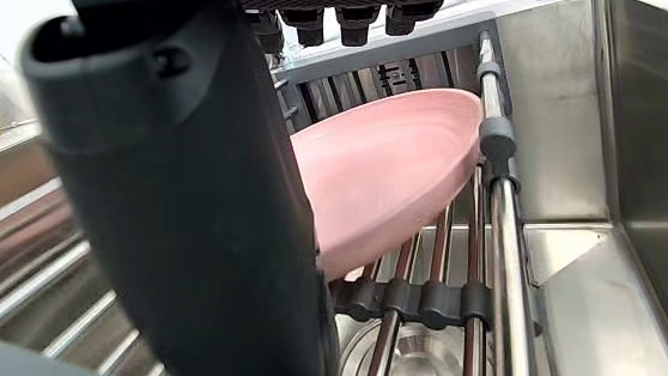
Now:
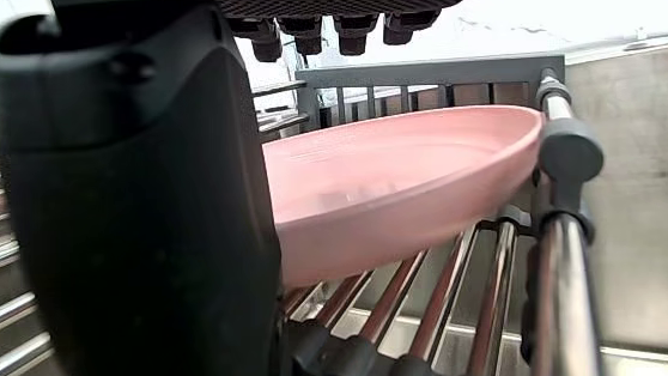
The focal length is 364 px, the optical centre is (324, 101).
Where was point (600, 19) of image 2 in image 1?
out of view
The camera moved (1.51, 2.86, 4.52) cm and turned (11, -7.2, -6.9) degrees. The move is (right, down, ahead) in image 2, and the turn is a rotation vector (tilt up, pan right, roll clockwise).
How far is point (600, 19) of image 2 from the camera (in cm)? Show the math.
In image 1: out of view, so can't triangulate
Depth by eye ≈ 33.6 cm
